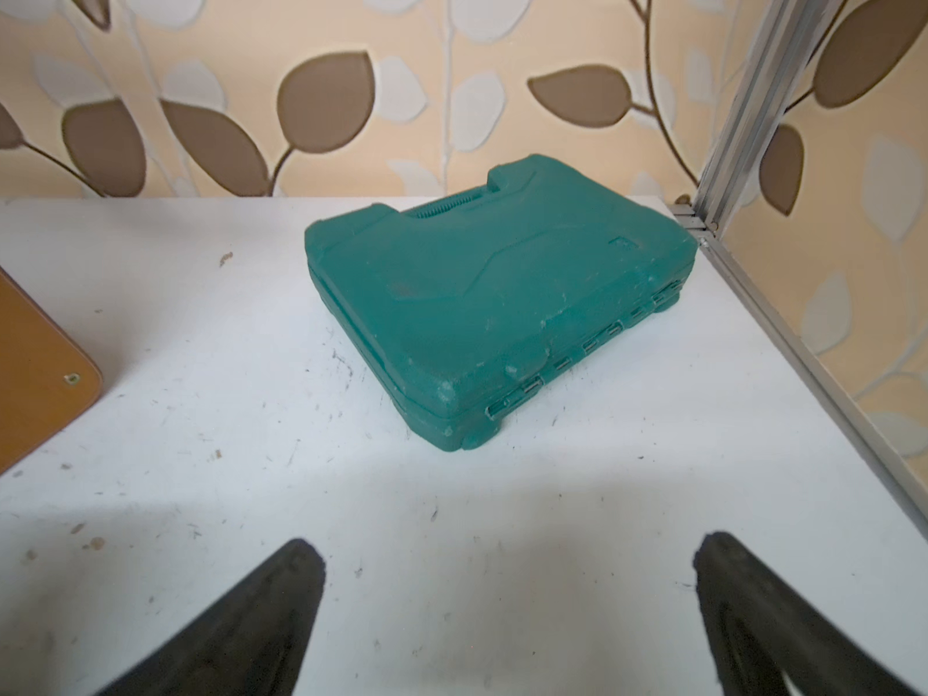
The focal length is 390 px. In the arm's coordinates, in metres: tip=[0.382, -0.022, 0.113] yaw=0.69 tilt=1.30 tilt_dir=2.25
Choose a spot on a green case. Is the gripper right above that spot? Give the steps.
Green case: at (495, 294)
Spot straight below the gripper: (493, 662)
Error right in the picture ≈ -0.003 m
Error up in the picture ≈ 0.155 m
Picture right, in the arm's axes = (cos(yaw), sin(yaw)) = (cos(0.69), sin(0.69)) = (0.771, 0.637)
Picture up, in the arm's axes = (-sin(yaw), cos(yaw)) = (-0.637, 0.771)
Move = error right × picture right + error up × picture up = -0.003 × (0.771, 0.637) + 0.155 × (-0.637, 0.771) = (-0.101, 0.118) m
Target = tip + move = (0.382, -0.022) + (-0.101, 0.118) = (0.281, 0.096) m
Distance to move = √((-0.101)² + 0.118²) = 0.155 m
Lined up (within 0.02 m)? 0.155 ≥ 0.02, so no
